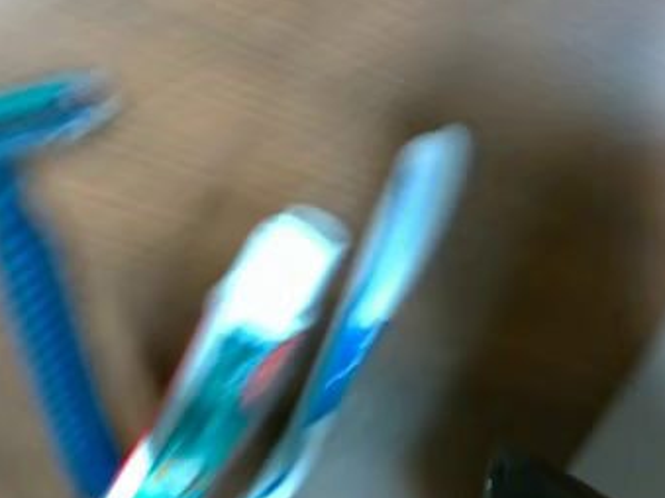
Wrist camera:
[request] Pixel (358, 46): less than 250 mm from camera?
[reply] yes
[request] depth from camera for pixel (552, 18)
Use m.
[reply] It's 0.145 m away.
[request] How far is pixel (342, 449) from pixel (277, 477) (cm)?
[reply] Looks like 2.2 cm.
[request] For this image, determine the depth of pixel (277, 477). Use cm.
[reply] I'd estimate 18.1 cm.
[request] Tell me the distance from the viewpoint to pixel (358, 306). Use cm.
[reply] Roughly 16.1 cm.
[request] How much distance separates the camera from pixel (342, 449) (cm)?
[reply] Depth: 19.2 cm.
